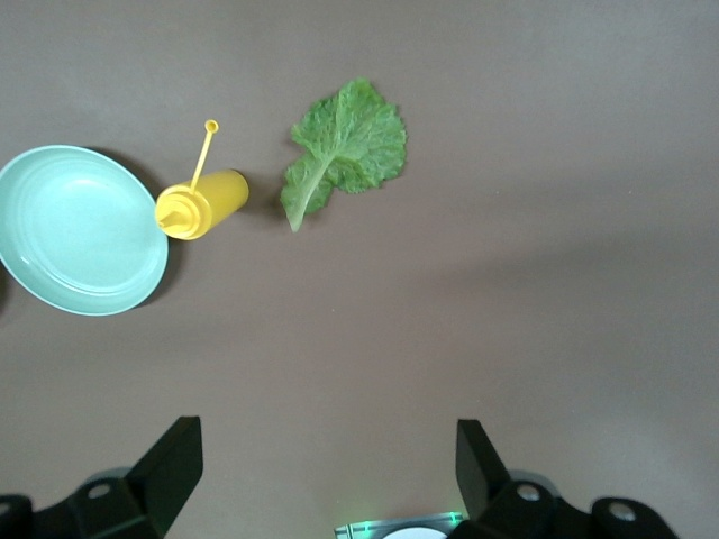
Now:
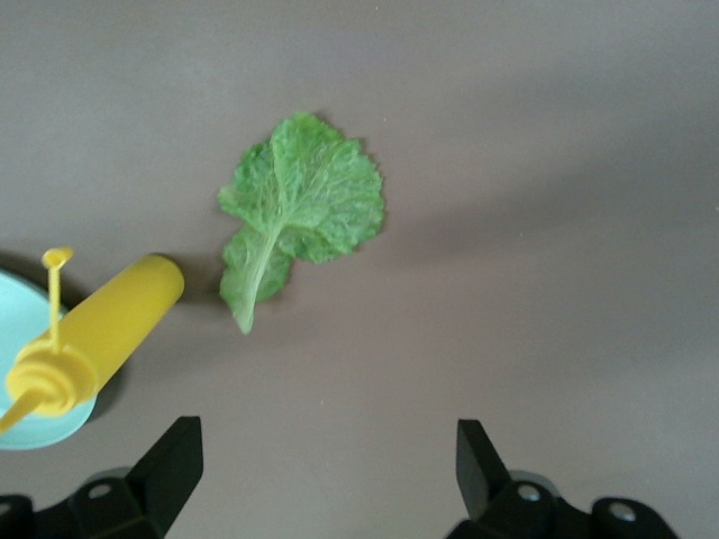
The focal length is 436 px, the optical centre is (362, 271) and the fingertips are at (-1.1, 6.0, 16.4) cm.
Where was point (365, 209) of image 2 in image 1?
[392, 156]
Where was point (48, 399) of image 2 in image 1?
[184, 221]
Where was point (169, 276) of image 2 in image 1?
[240, 185]
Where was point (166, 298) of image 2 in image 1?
[236, 200]
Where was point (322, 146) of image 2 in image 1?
[369, 107]
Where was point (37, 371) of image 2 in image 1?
[181, 200]
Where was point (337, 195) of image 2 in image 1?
[374, 142]
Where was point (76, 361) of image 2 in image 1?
[202, 201]
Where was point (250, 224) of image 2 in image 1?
[311, 152]
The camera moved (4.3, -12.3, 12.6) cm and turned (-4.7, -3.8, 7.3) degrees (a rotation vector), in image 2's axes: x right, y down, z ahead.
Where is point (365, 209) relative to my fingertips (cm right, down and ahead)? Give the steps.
Same point in image 1: (392, 156)
Lens distortion: small
Without the rotation = (392, 156) rotated by (4.7, 3.8, -7.3) degrees = (405, 111)
Shift in y = 111 − 209 = -98 px
Pixels from centre = 111 − 271 = -160 px
Depth = (focal length × move down − pixels from centre × move ahead) ÷ shift = (436 × (-12.3) − (-160) × 12.6) ÷ (-98) = (-5362.8 − (-2016)) ÷ (-98) = -3346.8 ÷ (-98) = 34.2 cm
Right of the camera = (x − centre x) × depth ÷ focal length = (365 − 362) × 34.2 ÷ 436 = 0.2 cm
Down from the camera = (y − centre y) × depth ÷ focal length = (209 − 271) × 34.2 ÷ 436 = -4.9 cm
From the fingertips = (right, down, depth) − fingertips = (0.2, -4.9, 34.2) − (-1.1, 6.0, 16.4) = (1.3, -10.9, 17.8) cm
Between the fingers? no
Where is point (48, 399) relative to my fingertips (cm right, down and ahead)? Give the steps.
Same point in image 1: (184, 221)
Lens distortion: small
Without the rotation = (184, 221) rotated by (4.7, 3.8, -7.3) degrees = (208, 207)
Shift in y = 207 − 399 = -192 px
Pixels from centre = 207 − 271 = -64 px
Depth = (focal length × move down − pixels from centre × move ahead) ÷ shift = (436 × (-12.3) − (-64) × 12.6) ÷ (-192) = (-5362.8 − (-806.4)) ÷ (-192) = -4556.4 ÷ (-192) = 23.7 cm
Right of the camera ≈ -17.3 cm
Down from the camera ≈ 7.0 cm
From the fingertips = (right, down, depth) − fingertips = (-17.3, 7.0, 23.7) − (-1.1, 6.0, 16.4) = (-16.2, 1.0, 7.3) cm
Between the fingers? no
